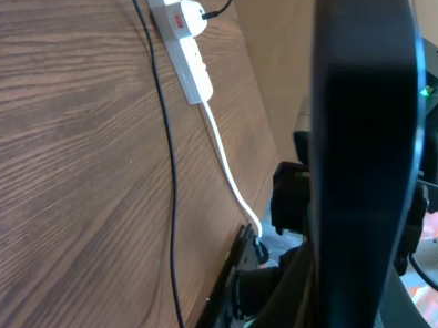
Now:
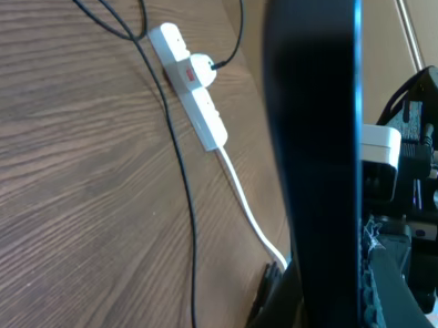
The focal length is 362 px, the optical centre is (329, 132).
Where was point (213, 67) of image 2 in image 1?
[204, 16]
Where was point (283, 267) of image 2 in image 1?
[258, 230]
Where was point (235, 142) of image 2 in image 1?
[220, 99]
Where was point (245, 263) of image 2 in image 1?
[220, 221]
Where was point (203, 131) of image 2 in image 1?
[188, 83]
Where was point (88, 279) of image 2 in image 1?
[55, 222]
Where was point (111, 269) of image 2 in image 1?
[81, 214]
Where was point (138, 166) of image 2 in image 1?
[116, 111]
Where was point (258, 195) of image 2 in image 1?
[239, 155]
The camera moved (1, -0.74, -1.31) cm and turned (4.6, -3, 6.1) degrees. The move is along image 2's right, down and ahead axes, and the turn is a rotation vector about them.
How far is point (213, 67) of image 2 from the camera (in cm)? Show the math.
Match in image 1: (204, 16)
Lens distortion: small
Without the rotation = (204, 16) rotated by (-4.6, 3, -6.1) degrees = (218, 61)
Shift in y = 61 - 67 = -6 px, too small to triangulate
Depth by eye ≈ 55.7 cm
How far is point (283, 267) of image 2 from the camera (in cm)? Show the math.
Match in image 1: (258, 230)
Lens distortion: small
Without the rotation = (258, 230) rotated by (-4.6, 3, -6.1) degrees = (288, 267)
Shift in x = 288 - 283 = 5 px, too small to triangulate
Depth by eye ≈ 69.8 cm
